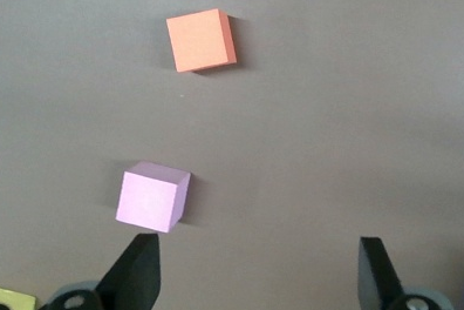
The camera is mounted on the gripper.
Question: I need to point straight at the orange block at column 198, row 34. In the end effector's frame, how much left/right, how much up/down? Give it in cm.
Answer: left: 8.8, then up: 10.2

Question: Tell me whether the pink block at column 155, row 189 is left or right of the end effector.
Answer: left

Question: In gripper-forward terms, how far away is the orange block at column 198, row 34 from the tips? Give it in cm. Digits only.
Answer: 34.8

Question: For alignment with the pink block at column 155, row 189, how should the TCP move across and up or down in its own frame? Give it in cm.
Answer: left: 14.2, then down: 7.4

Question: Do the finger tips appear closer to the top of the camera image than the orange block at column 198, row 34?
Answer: no

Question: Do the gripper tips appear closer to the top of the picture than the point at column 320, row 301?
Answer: yes

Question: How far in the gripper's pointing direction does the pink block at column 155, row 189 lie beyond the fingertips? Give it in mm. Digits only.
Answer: 352

